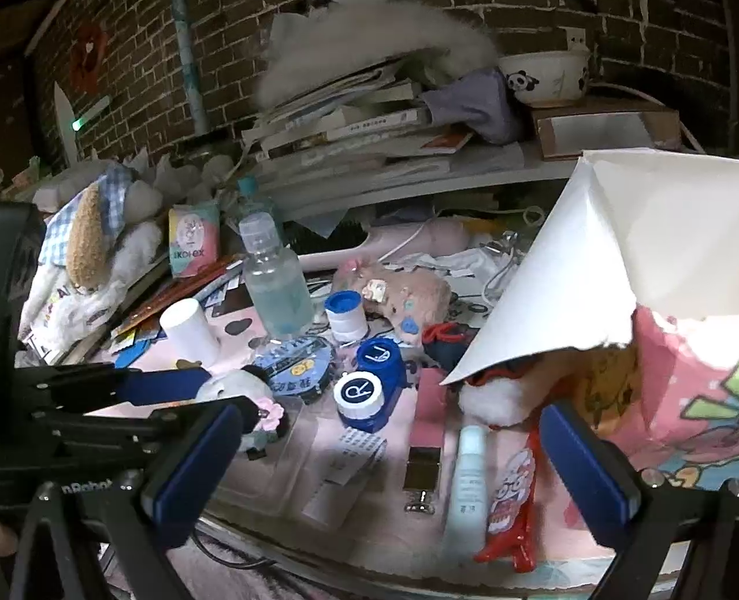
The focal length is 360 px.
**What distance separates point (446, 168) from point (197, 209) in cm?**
The Euclidean distance from point (446, 168) to point (197, 209) measures 30.9 cm.

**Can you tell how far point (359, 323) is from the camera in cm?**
Point (359, 323) has a depth from the camera of 27.2 cm.

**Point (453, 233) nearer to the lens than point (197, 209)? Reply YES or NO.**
YES.

